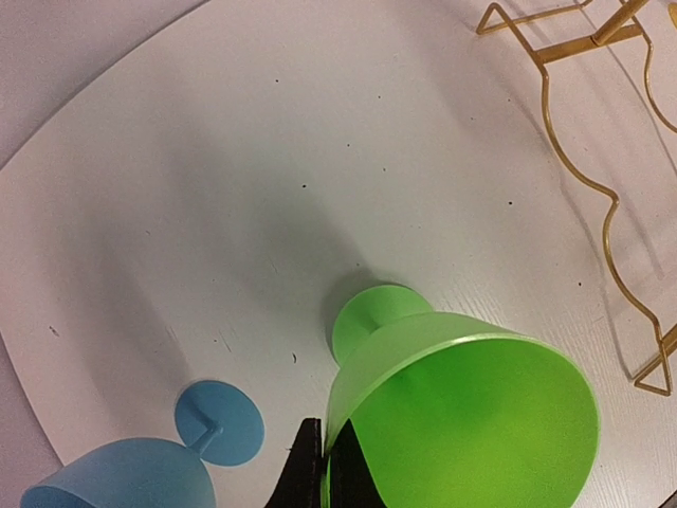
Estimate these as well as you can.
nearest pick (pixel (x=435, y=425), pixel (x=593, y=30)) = Pixel (x=435, y=425).
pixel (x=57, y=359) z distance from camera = 26.3 centimetres.
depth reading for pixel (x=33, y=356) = 26.5 centimetres.
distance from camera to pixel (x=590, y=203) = 23.9 centimetres.
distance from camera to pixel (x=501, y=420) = 11.4 centimetres.
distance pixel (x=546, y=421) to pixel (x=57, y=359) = 37.2 centimetres.
